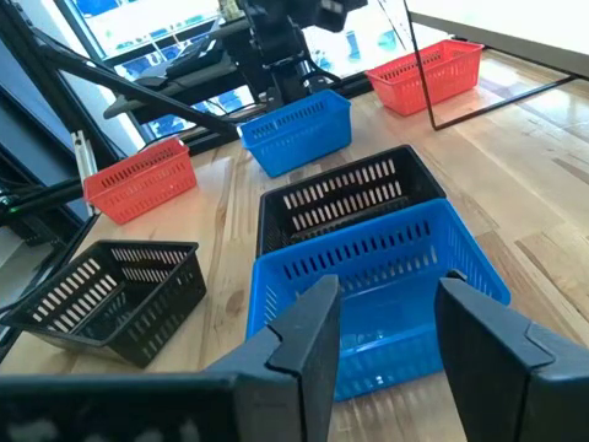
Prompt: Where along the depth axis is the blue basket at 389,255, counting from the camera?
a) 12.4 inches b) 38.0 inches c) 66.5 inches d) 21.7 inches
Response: a) 12.4 inches

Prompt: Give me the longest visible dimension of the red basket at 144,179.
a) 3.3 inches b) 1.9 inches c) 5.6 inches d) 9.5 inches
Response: c) 5.6 inches

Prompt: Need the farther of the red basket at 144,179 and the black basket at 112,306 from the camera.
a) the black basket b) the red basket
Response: b) the red basket

